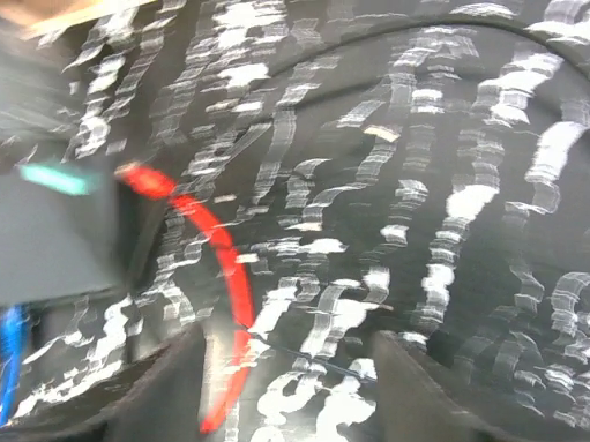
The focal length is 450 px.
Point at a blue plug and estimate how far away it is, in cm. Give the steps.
Pixel: (12, 320)
Edge pixels: (8, 418), (12, 308)
Apparent size = sqrt((12 - 8)^2 + (418 - 308)^2) = 110 px
Physical size ≈ 7.9 cm
Distance from the camera = focal length * physical size / apparent size = 450 * 7.9 / 110 = 32.3 cm
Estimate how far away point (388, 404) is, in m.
0.12
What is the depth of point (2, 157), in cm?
36.6
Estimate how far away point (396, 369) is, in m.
0.11
